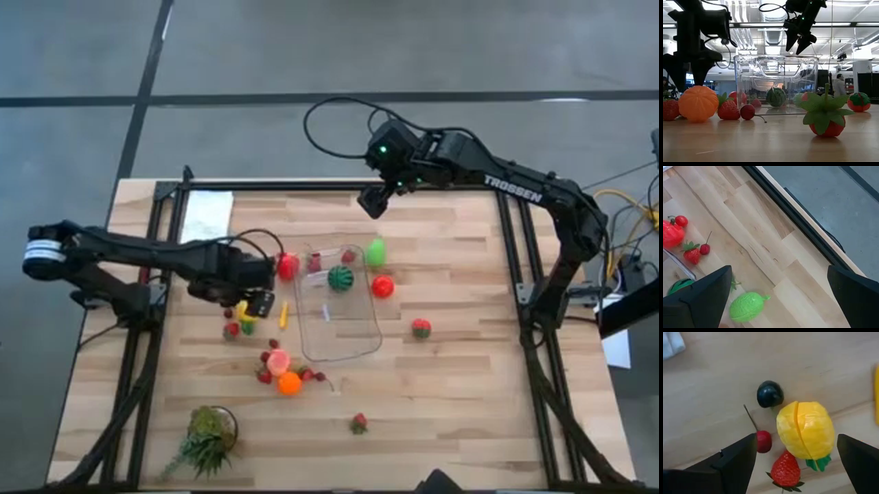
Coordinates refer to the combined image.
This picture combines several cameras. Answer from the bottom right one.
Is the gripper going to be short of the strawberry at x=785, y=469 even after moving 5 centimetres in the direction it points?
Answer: No
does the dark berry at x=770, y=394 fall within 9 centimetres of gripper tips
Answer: Yes
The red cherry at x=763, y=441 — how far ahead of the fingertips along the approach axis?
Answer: Around 2.8 centimetres to go.
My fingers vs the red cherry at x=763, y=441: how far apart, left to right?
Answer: 3.1 centimetres left to line up with the red cherry at x=763, y=441.
